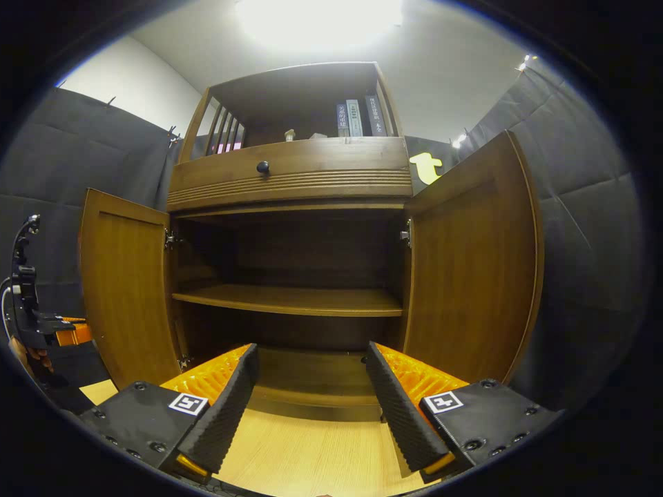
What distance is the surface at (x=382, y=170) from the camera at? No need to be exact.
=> Estimated at 391 mm.
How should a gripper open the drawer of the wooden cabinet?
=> Grip the dark round knob firmly and pull it straight out slowly.
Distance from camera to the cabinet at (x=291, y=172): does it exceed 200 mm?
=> yes
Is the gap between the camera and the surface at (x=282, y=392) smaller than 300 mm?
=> no
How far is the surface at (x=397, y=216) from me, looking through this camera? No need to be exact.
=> The depth is 469 mm.
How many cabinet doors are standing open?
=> Two doors
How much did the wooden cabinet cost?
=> The photo can't show what the cabinet cost, so I can't tell.
